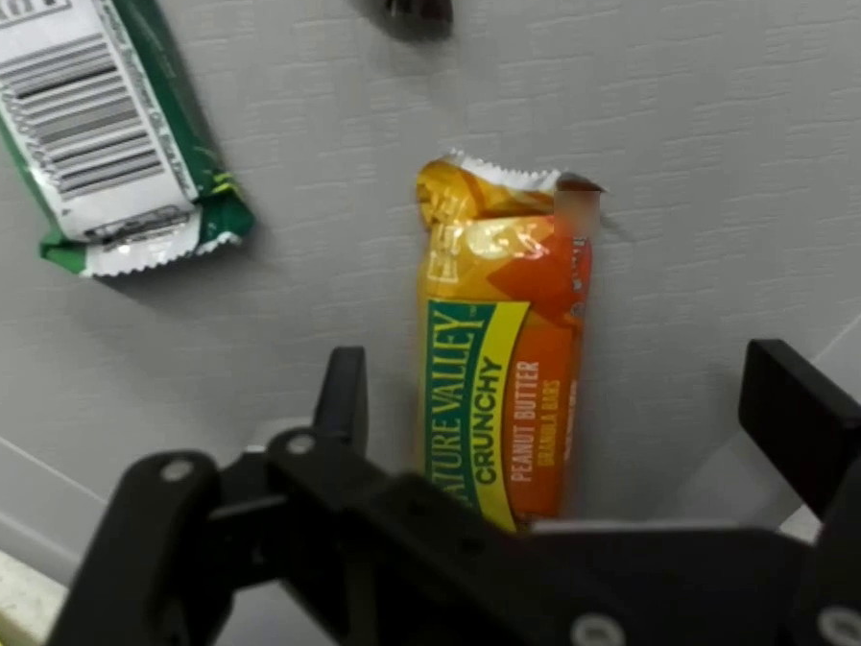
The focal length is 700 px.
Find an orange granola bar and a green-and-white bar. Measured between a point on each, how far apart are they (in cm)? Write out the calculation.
Orange granola bar: at (503, 339), depth ≈ 17.1 cm
Green-and-white bar: at (80, 129), depth ≈ 15.5 cm
Offset across the image ≈ 10.7 cm
Depth offset = 17.1 − 15.5 = 1.6 cm
Total distance = √(offset across the image² + depth offset²) = √(10.7² + 1.6²) = 10.8 cm
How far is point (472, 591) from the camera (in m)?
0.075
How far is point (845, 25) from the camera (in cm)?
17.3
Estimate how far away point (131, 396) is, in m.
0.203
